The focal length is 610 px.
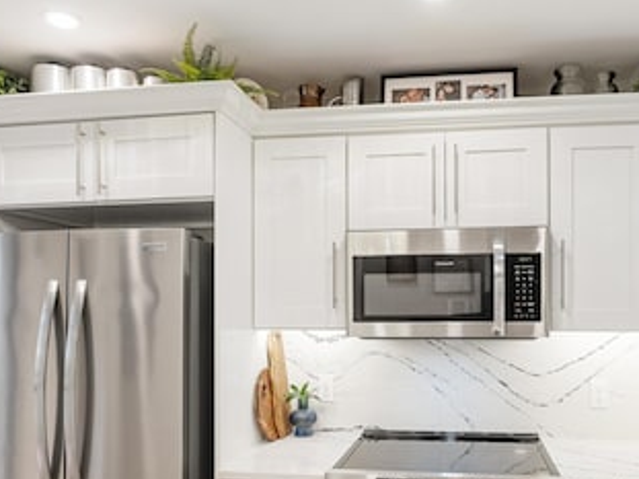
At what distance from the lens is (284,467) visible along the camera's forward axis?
220 cm

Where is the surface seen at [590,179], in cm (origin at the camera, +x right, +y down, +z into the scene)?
(106, -23, 230)

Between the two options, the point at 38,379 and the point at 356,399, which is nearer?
the point at 38,379

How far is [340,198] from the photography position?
254 centimetres

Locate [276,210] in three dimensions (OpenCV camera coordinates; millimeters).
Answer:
(-162, -110, 2592)

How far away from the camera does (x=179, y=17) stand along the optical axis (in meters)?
2.28

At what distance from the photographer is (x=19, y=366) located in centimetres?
226

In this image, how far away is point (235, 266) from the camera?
2.41 metres

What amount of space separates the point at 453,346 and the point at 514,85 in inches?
44.4

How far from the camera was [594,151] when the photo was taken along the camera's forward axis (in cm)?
231

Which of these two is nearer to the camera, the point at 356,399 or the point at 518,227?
the point at 518,227

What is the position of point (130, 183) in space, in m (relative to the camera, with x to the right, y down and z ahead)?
(-0.68, -0.19, 2.41)

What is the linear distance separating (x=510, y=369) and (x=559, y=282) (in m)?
0.50

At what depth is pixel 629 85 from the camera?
250cm

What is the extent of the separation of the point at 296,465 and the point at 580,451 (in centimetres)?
112

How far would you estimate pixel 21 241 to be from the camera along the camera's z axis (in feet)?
7.62

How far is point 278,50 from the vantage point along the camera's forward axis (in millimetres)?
2535

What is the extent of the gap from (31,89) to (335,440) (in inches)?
75.3

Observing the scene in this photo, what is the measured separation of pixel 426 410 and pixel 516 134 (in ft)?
4.07

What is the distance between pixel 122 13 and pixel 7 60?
2.38 feet

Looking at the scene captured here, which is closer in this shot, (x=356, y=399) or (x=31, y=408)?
(x=31, y=408)
